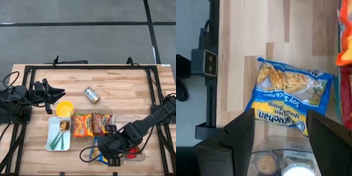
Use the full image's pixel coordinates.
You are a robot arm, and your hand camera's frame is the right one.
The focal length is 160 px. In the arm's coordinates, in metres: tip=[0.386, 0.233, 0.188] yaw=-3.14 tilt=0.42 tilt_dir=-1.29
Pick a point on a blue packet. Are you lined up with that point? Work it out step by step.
Blue packet: pixel (290, 96)
Going straight down, the gripper lands at: (284, 104)
Error right in the picture ≈ 0.010 m
Error up in the picture ≈ 0.014 m
Picture right, in the arm's axes = (cos(yaw), sin(yaw)) = (cos(-3.14), sin(-3.14)) = (-1.000, -0.002)
Picture up, in the arm's axes = (-sin(yaw), cos(yaw)) = (0.002, -1.000)
Move = error right * picture right + error up * picture up = 0.010 * (-1.000, -0.002) + 0.014 * (0.002, -1.000) = (-0.010, -0.014) m
New position = tip + move = (0.386, 0.233) + (-0.010, -0.014) = (0.376, 0.219) m
Length of the move = sqrt((-0.010)^2 + (-0.014)^2) = 0.017 m
Lined up (within 0.02 m)? 0.017 < 0.02, so yes
